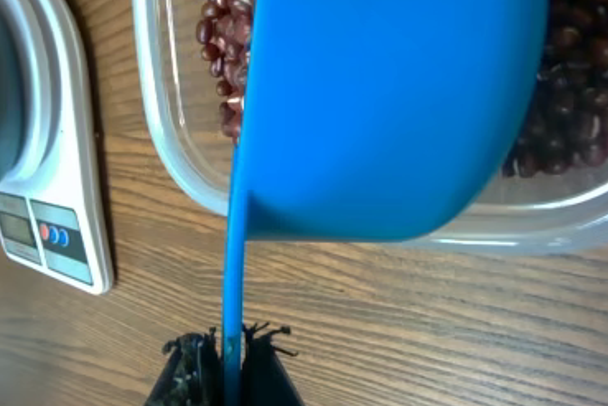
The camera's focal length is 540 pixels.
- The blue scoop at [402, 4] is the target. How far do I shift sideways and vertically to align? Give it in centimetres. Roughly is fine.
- The lateral and vertical move bringing the gripper in line with the blue scoop at [402, 4] is 3 cm right and 6 cm up.
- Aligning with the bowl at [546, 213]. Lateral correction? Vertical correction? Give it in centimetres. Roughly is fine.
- The sideways and vertical offset from the gripper's axis to the bowl at [546, 213] is 6 cm right and 2 cm up.
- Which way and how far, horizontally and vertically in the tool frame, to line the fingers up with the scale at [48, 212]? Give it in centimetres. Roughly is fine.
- To center the scale at [48, 212] on the tool axis, the gripper moves 14 cm left and 11 cm down.
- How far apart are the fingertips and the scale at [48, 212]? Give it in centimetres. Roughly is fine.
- The distance from the fingertips to the scale at [48, 212] is 31 cm.
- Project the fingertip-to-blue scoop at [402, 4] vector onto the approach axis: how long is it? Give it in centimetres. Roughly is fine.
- Measured along the approach axis, the fingertips are short of the blue scoop at [402, 4] by 2 cm.
